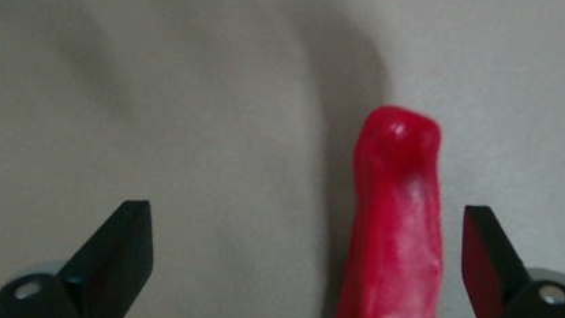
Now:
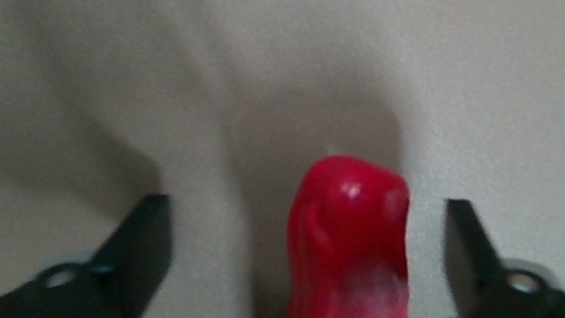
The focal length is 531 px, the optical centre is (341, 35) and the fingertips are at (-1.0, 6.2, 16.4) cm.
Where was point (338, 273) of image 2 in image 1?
[389, 186]
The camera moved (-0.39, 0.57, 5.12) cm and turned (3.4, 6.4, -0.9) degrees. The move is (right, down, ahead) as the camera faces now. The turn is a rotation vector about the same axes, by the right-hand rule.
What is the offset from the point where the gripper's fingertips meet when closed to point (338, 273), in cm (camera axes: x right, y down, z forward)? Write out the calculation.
In image 1: (389, 186)
Lens distortion: small
With the camera's turn undone = (389, 186) rotated by (-3.4, -6.4, 0.9) degrees = (327, 220)
Parallax in y = 220 - 273 = -53 px
Pixels from centre = 220 - 35 = 185 px
Depth = (focal length * move down - pixels from centre * move ahead) / parallax = (531 * 0.57 - 185 * 5.12) / (-53) = (302.67 - 947.2) / (-53) = -644.53 / (-53) = 12.2 cm
Right of the camera = (x - centre x) * depth / focal length = (338 - 341) * 12.2 / 531 = -0.1 cm
Down from the camera = (y - centre y) * depth / focal length = (273 - 35) * 12.2 / 531 = 5.5 cm
From the fingertips = (right, down, depth) - fingertips = (-0.1, 5.5, 12.2) - (-1.0, 6.2, 16.4) = (0.9, -0.7, -4.2) cm
Is that point where the fingertips would close? maybe
